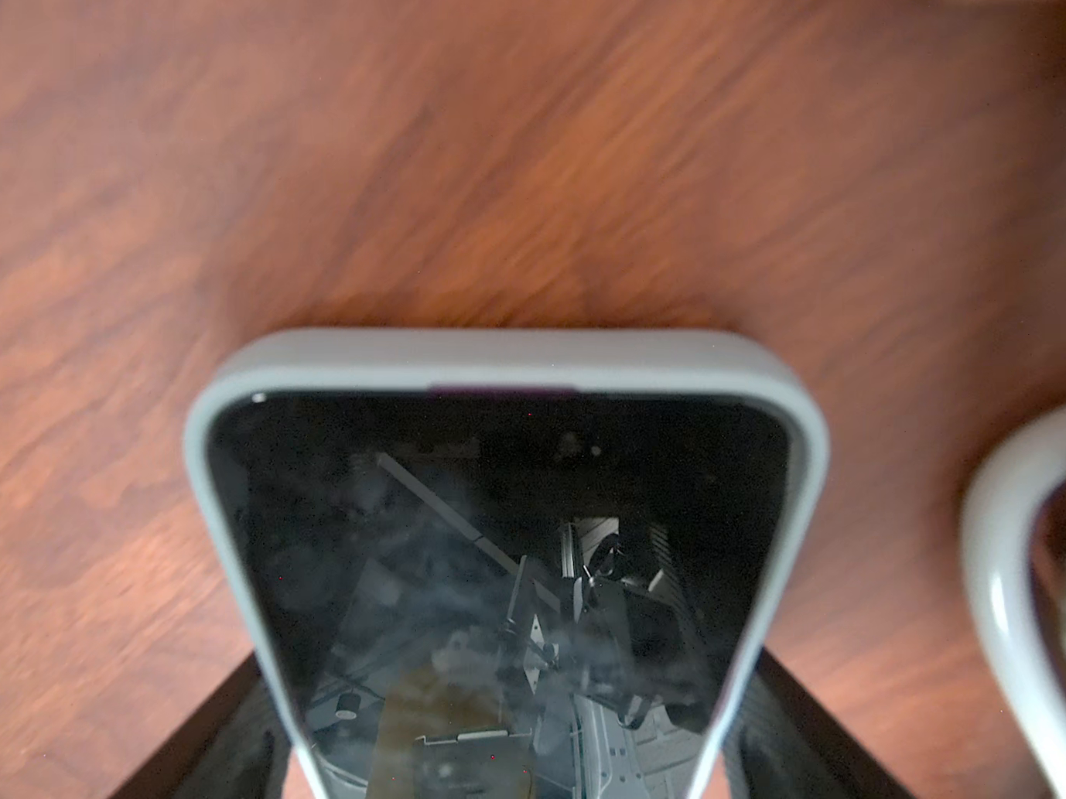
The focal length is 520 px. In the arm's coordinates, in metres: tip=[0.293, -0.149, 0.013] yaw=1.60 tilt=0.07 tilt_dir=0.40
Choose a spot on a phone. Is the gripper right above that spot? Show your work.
Phone: pixel (571, 539)
Going straight down, the gripper lands at: (513, 637)
Error right in the picture: about 0.006 m
Error up in the picture: about 0.039 m
Picture right, in the arm's axes = (cos(yaw), sin(yaw)) = (cos(1.60), sin(1.60)) = (-0.029, 1.000)
Picture up, in the arm's axes = (-sin(yaw), cos(yaw)) = (-1.000, -0.029)
Move = error right * picture right + error up * picture up = 0.006 * (-0.029, 1.000) + 0.039 * (-1.000, -0.029) = (-0.039, 0.005) m
Goal = tip + move = (0.293, -0.149) + (-0.039, 0.005) = (0.254, -0.144) m
Distance to move = sqrt((-0.039)^2 + 0.005^2) = 0.039 m
Lined up (within 0.02 m)? 0.039 >= 0.02, so no
